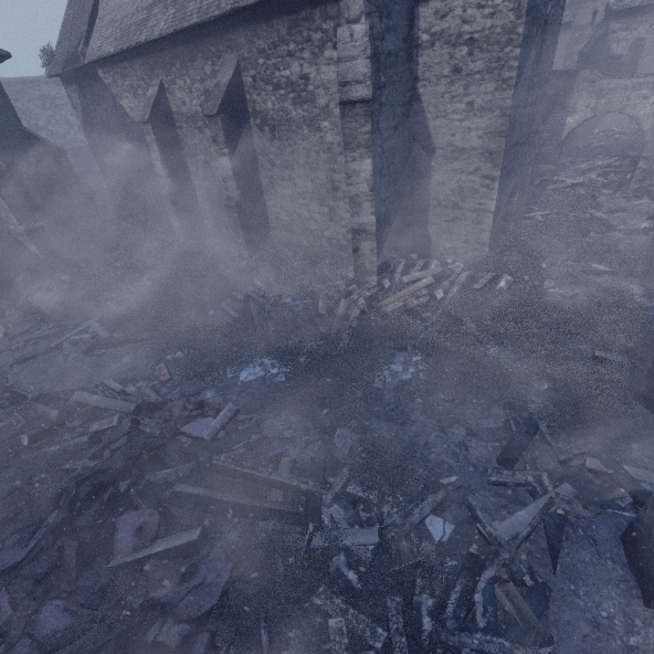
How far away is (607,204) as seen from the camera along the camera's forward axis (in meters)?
14.0

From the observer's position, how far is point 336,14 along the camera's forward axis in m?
7.96

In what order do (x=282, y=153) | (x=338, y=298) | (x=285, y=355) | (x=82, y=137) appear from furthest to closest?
1. (x=82, y=137)
2. (x=282, y=153)
3. (x=338, y=298)
4. (x=285, y=355)

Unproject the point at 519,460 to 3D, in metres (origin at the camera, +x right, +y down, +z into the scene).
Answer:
(2.98, 2.07, 5.45)

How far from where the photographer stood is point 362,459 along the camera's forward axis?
5.52 meters

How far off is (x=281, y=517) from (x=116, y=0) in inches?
731

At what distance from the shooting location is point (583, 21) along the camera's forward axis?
1089 inches

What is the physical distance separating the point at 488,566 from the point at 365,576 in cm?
149

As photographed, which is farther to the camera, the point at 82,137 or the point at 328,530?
the point at 82,137

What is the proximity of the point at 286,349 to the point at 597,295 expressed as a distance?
7219mm

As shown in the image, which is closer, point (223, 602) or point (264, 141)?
point (223, 602)

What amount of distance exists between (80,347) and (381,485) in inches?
347

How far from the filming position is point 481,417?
6205mm

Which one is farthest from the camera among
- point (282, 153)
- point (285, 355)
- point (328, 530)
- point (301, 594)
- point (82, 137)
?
point (82, 137)

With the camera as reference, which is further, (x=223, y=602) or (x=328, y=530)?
(x=328, y=530)

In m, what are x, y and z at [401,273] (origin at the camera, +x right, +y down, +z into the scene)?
(2.12, -1.51, 10.15)

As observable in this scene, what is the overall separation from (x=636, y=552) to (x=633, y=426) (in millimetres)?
2834

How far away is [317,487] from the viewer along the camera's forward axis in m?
5.16

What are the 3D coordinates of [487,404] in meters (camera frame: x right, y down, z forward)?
(2.91, 1.43, 6.41)

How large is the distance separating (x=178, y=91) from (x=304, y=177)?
601 centimetres

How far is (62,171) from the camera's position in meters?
14.8

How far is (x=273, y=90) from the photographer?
9.93 m

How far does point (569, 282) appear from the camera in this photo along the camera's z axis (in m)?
9.37
